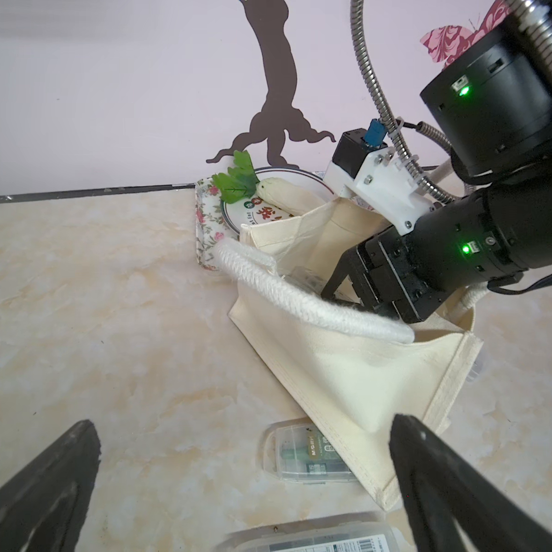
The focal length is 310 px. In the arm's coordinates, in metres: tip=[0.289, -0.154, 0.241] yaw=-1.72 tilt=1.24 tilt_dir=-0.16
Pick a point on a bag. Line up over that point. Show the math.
Bag: pixel (359, 377)
Where the gripper would land: (235, 533)
Error right in the image ≈ 0.094 m
Error up in the image ≈ 0.077 m
Image right, in the arm's axes = (cos(yaw), sin(yaw)) = (cos(-1.72), sin(-1.72)) = (-0.149, -0.989)
Image up, in the arm's axes = (-sin(yaw), cos(yaw)) = (0.989, -0.149)
Move = error right × image right + error up × image up = 0.094 × (-0.149, -0.989) + 0.077 × (0.989, -0.149) = (0.062, -0.104) m
New position = tip + move = (0.289, -0.154) + (0.062, -0.104) = (0.351, -0.258) m
Length of the move = √(0.062² + (-0.104)²) = 0.121 m
Lined up to begin with (within 0.02 m)? 0.121 ≥ 0.02, so no
